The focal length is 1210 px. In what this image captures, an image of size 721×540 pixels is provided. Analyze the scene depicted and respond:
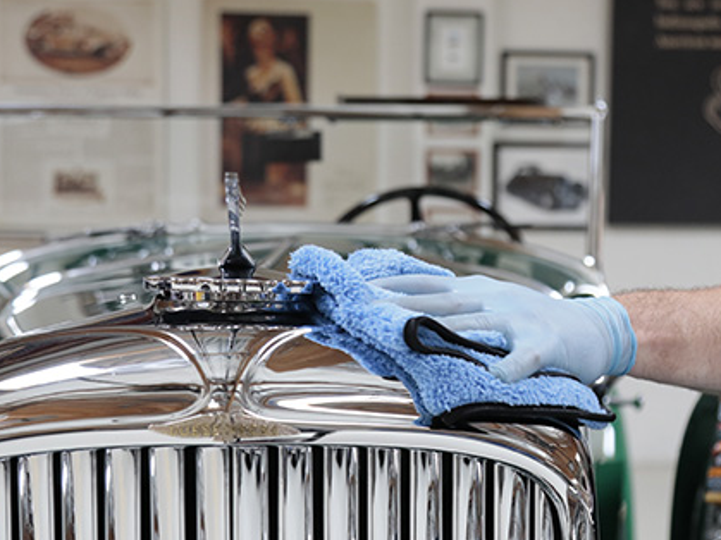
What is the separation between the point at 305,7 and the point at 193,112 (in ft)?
9.49

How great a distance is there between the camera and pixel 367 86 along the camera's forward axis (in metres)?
5.17

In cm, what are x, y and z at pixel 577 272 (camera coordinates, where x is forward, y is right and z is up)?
(210, 38, 0)

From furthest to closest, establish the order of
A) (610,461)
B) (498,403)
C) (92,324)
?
(610,461) > (92,324) > (498,403)

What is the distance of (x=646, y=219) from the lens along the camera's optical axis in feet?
17.0

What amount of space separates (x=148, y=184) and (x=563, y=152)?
279 cm

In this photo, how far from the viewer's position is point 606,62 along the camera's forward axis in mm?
5207

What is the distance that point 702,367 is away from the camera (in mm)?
1079

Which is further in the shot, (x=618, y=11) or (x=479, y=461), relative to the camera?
(x=618, y=11)

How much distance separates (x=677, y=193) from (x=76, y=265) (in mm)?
3632

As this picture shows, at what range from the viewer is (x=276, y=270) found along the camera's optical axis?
1.34m

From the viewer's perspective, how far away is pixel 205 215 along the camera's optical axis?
257 centimetres

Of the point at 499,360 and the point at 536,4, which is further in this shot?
the point at 536,4

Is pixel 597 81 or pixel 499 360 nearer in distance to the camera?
pixel 499 360

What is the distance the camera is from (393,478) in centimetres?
97

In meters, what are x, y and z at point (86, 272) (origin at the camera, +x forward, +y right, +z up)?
(1.85, -0.41, 0.00)

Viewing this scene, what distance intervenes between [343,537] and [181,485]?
0.13 m

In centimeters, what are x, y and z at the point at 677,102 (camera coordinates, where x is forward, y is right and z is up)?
(517, 136, 72)

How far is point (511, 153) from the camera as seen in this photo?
5162mm

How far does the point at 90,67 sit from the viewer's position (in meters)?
5.14

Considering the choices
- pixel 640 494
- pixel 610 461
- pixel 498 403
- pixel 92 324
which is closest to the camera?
pixel 498 403

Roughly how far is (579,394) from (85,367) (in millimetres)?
409

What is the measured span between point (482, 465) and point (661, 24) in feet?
14.8
